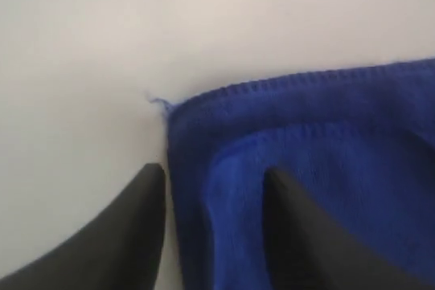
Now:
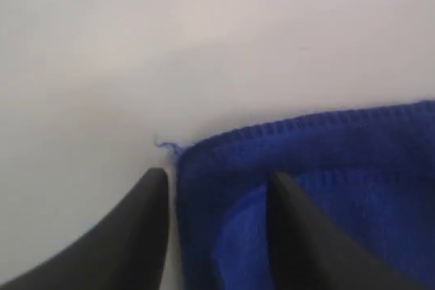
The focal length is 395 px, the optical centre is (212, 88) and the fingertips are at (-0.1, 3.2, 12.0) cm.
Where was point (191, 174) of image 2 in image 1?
[181, 128]
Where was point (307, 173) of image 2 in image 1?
[289, 126]
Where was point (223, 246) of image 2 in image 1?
[210, 188]
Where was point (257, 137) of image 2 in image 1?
[243, 94]
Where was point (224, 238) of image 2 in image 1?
[211, 182]
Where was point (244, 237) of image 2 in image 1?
[230, 182]
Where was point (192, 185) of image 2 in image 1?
[182, 137]
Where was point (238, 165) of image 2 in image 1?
[225, 118]
